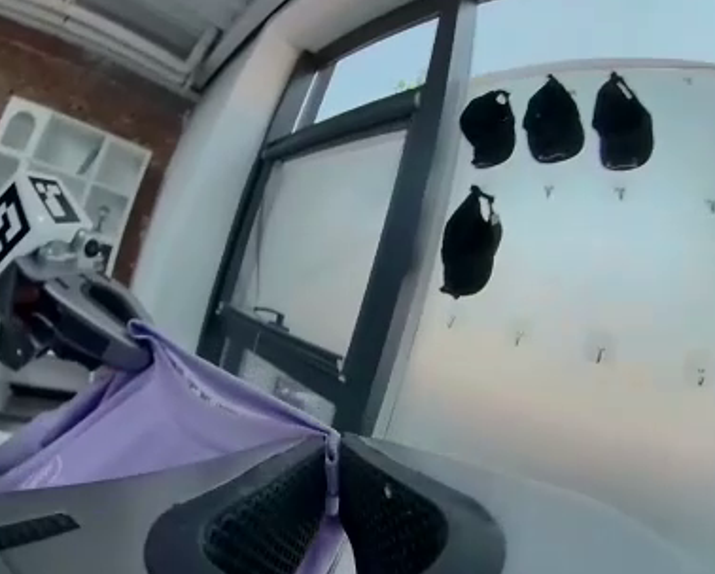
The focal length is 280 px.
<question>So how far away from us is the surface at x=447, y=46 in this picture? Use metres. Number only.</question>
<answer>0.697</answer>
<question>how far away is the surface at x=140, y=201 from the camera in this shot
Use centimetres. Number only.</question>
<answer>176.9</answer>
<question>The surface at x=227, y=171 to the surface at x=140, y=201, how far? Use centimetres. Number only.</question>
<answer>117.5</answer>
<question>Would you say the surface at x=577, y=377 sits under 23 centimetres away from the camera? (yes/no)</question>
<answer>no</answer>
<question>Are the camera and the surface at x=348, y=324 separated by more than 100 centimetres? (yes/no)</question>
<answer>no</answer>
